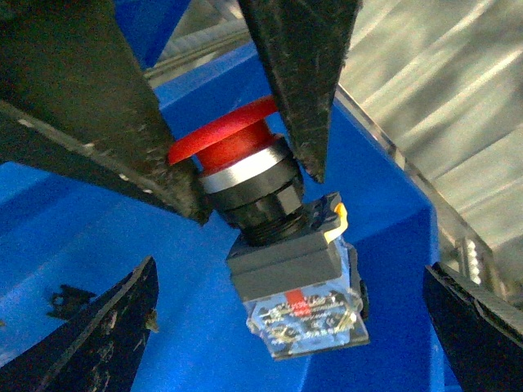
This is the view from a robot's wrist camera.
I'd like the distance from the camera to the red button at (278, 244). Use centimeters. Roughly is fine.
9 cm
